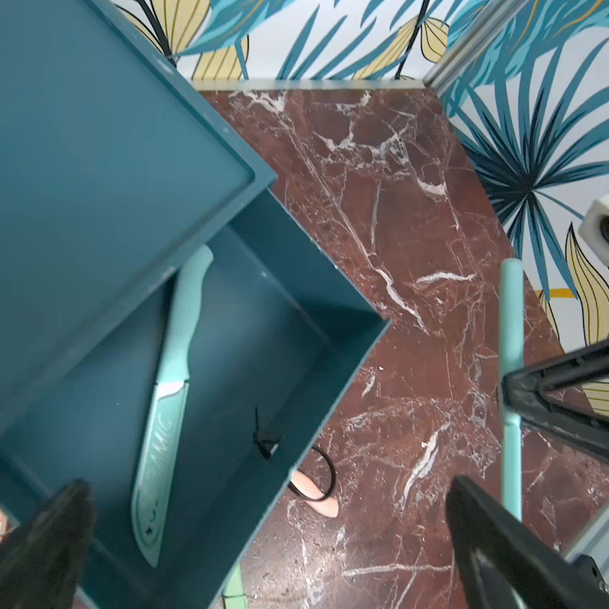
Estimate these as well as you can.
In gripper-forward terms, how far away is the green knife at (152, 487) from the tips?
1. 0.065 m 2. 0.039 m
1. 0.065 m
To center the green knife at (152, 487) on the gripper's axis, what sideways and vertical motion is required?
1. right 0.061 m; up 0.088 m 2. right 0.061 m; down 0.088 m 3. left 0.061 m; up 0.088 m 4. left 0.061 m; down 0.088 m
4. left 0.061 m; down 0.088 m
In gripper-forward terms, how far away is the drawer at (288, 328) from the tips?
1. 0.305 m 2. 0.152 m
2. 0.152 m
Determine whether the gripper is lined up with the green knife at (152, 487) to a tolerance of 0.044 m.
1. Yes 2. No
2. No
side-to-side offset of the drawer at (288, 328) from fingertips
Right 0.015 m
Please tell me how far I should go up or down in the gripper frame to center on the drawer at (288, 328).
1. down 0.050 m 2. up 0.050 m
1. down 0.050 m
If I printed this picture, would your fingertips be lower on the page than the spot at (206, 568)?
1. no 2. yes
1. no
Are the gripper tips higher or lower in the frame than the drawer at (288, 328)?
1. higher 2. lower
2. lower
